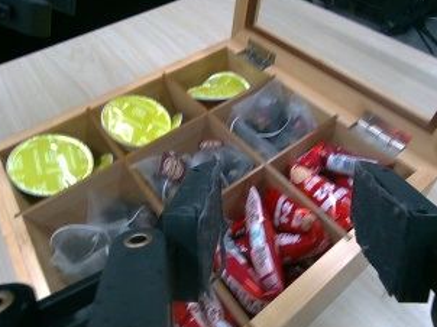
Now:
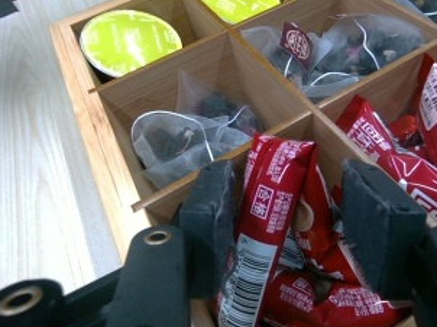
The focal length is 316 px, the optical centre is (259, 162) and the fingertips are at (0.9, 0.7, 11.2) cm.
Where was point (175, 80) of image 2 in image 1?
[85, 196]
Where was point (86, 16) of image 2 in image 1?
[11, 143]
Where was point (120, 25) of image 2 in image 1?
[41, 149]
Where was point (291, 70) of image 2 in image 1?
[168, 188]
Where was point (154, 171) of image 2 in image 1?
[67, 272]
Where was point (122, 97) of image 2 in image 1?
[42, 215]
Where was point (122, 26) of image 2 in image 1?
[42, 150]
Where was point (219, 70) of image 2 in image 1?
[119, 184]
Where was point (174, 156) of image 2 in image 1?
[84, 258]
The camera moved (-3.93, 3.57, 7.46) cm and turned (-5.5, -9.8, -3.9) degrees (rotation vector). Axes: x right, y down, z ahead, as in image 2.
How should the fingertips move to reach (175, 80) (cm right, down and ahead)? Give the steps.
In image 1: (85, 196)
Lens distortion: small
Corrected for the turn = (85, 196) rotated by (5.5, 9.8, 3.9) degrees = (150, 155)
Parallax in y = 155 - 80 = 75 px
Pixels from centre = 155 - 162 = -7 px
Depth = (focal length * move down - pixels from centre * move ahead) / parallax = (316 * 3.57 - (-7) * 7.46) / 75 = (1128.12 - (-52.22)) / 75 = 1180.34 / 75 = 15.7 cm
Right of the camera = (x - centre x) * depth / focal length = (175 - 259) * 15.7 / 316 = -4.2 cm
Down from the camera = (y - centre y) * depth / focal length = (80 - 162) * 15.7 / 316 = -4.1 cm
From the fingertips = (right, down, depth) - fingertips = (-4.2, -4.1, 15.7) - (0.9, 0.7, 11.2) = (-5.1, -4.8, 4.5) cm
Would closing now pinch that exact spot? no
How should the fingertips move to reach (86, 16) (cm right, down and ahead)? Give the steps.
In image 1: (11, 143)
Lens distortion: small
Corrected for the turn = (11, 143) rotated by (5.5, 9.8, 3.9) degrees = (89, 102)
Parallax in y = 102 - 16 = 86 px
Pixels from centre = 102 - 162 = -60 px
Depth = (focal length * move down - pixels from centre * move ahead) / parallax = (316 * 3.57 - (-60) * 7.46) / 86 = (1128.12 - (-447.6)) / 86 = 1575.72 / 86 = 18.3 cm
Right of the camera ≈ -10.1 cm
Down from the camera ≈ -8.6 cm
From the fingertips = (right, down, depth) - fingertips = (-10.1, -8.6, 18.3) - (0.9, 0.7, 11.2) = (-11.0, -9.3, 7.1) cm
Would closing now pinch that exact spot? no
